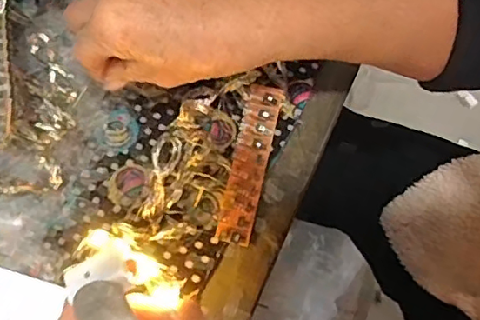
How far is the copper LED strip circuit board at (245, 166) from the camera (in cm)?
36.0
